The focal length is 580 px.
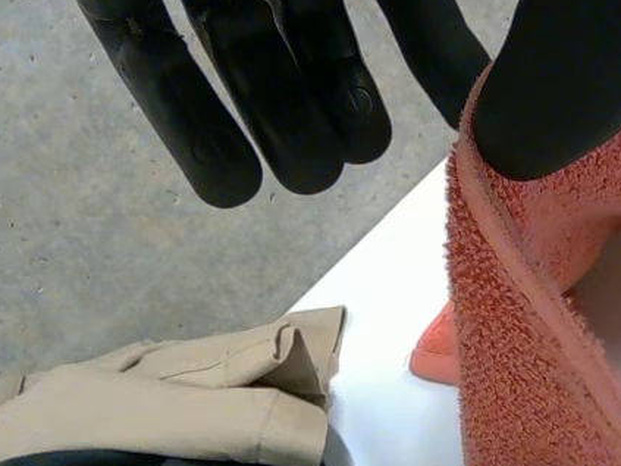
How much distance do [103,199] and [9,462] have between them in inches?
12.31

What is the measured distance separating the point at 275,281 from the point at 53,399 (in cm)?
29.0

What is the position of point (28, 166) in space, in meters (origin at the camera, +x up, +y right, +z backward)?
(0.059, -0.247, -0.532)

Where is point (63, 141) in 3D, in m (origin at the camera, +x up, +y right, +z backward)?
(0.082, -0.218, -0.533)

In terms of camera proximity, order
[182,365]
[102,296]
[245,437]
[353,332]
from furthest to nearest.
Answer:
[102,296], [353,332], [182,365], [245,437]

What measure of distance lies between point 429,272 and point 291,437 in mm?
211

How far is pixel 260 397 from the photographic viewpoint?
31.1 centimetres

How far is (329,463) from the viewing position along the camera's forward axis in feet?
1.195

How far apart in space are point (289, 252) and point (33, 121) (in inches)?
10.34

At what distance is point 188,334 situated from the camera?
59.9 cm

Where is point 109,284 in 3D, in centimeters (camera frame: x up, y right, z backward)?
(-4.8, -18.9, -57.1)

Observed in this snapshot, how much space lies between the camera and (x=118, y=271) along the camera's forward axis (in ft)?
1.871

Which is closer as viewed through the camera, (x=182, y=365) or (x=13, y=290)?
(x=182, y=365)

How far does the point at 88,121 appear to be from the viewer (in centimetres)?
53.4

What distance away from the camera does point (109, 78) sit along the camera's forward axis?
529 mm

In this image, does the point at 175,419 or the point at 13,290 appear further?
the point at 13,290

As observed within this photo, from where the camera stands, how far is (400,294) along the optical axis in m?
0.472

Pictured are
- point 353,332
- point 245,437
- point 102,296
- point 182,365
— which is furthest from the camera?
point 102,296

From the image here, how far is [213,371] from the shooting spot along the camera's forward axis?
0.337 metres

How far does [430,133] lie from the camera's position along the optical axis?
24.12 inches

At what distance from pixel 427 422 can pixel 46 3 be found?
45.6 centimetres

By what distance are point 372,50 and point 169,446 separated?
1.397ft

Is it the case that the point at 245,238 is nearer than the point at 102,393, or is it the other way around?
the point at 102,393
